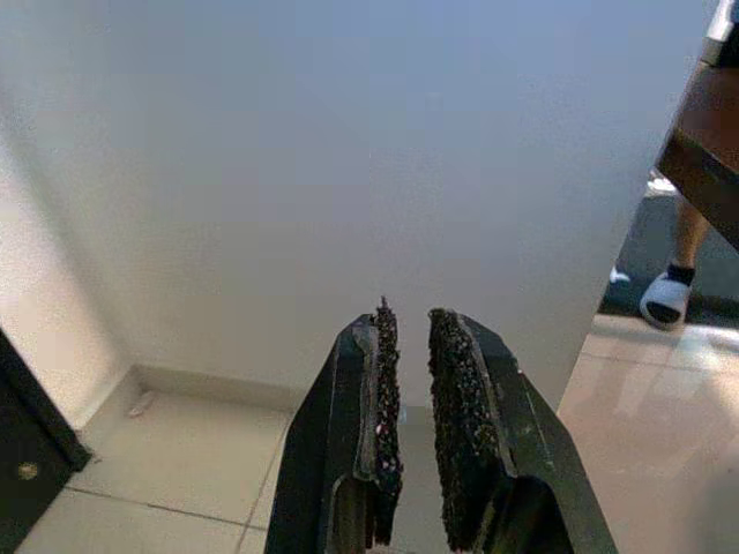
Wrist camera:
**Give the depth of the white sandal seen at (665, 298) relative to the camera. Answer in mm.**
1173 millimetres

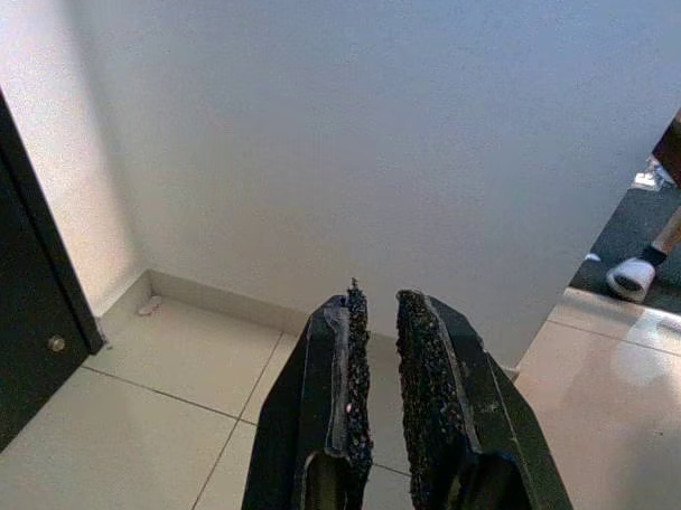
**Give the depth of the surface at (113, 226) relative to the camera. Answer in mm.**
972 millimetres

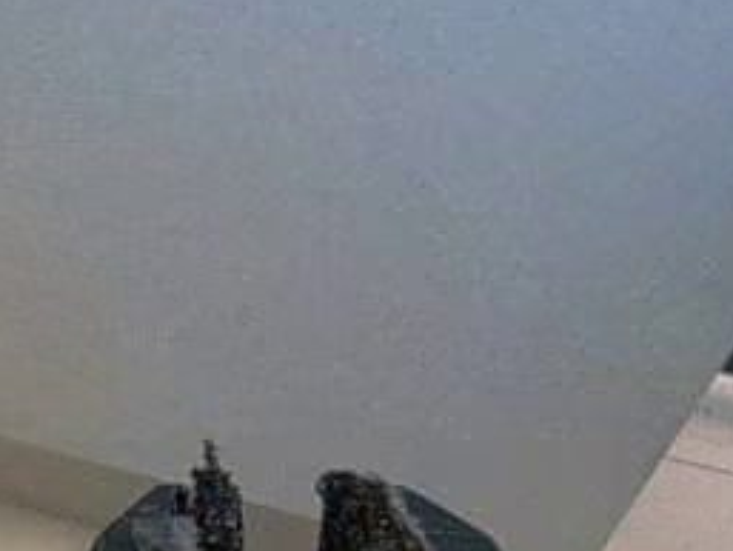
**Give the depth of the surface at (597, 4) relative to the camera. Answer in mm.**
714 millimetres

